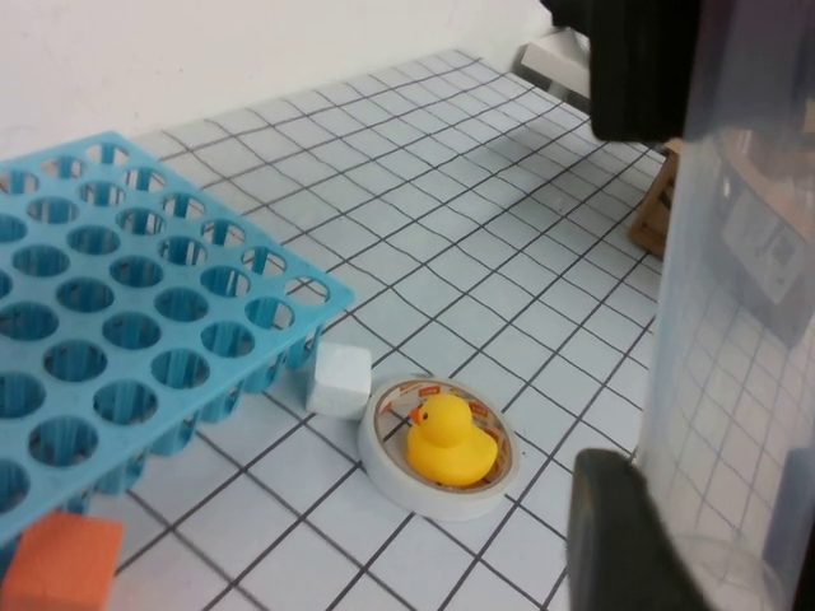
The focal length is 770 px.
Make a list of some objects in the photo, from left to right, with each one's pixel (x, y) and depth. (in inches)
1. orange block: [64, 561], 11.7 in
2. white cube: [340, 378], 17.1 in
3. yellow rubber duck: [446, 447], 16.5 in
4. brown cardboard box: [650, 228], 28.2 in

